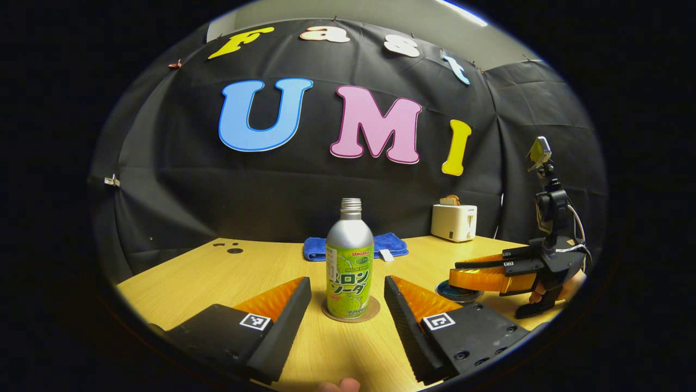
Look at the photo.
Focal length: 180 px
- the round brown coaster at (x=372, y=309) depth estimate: 22.2 centimeters
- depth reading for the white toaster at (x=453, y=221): 59.7 centimeters
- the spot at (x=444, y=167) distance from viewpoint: 66.7 centimeters
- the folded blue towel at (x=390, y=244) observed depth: 55.7 centimeters
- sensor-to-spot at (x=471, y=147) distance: 67.3 centimeters
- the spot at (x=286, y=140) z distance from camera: 49.0 centimeters
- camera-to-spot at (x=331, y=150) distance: 53.7 centimeters
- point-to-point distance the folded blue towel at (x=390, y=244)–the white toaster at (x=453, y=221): 29.1 centimeters
